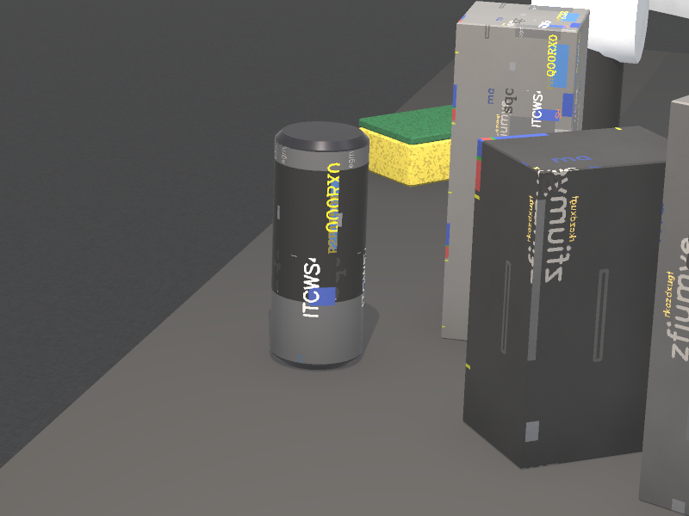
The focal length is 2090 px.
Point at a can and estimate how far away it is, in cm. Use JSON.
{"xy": [319, 244], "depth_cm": 116.0}
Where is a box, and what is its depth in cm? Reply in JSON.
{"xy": [563, 292], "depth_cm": 103.9}
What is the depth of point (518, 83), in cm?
118.6
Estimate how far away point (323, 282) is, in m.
1.167
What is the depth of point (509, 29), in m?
1.178
